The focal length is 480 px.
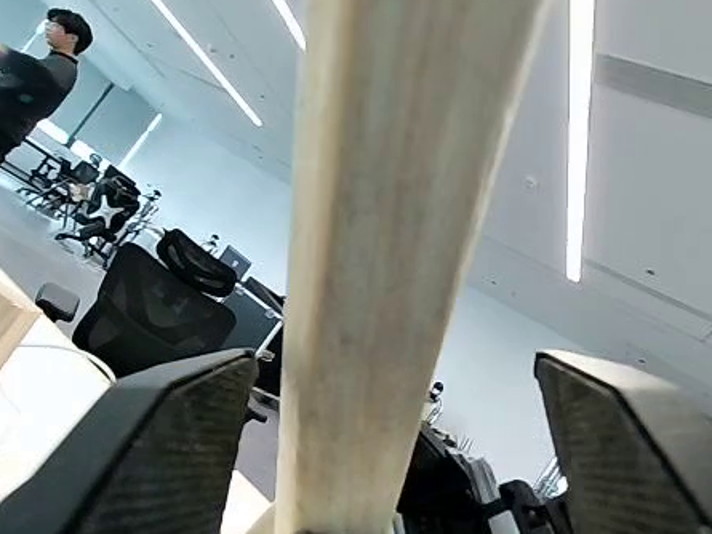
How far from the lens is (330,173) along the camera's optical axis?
0.224ft

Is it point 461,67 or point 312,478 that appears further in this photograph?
point 312,478

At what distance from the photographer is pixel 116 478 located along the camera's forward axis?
0.055 metres

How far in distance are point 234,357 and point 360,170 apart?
0.142ft

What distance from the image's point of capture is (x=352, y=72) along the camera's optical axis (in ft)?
0.206

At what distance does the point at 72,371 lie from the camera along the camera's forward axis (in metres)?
0.834

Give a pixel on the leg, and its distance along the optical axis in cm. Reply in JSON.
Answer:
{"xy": [396, 234], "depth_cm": 7.1}

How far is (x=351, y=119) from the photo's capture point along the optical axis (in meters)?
0.065

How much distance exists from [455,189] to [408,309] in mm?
20

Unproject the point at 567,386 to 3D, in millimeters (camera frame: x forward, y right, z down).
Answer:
(80, 37, 21)

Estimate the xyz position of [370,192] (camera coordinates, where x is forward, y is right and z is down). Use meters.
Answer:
(0.068, 0.002, -0.010)

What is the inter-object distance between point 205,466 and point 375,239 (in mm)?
46

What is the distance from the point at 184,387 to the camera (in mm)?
72

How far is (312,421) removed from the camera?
0.289ft

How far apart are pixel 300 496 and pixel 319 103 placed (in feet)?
0.251

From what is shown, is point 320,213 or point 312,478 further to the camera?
point 312,478

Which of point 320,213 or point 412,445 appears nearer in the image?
point 320,213

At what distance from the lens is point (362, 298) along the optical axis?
7.5cm
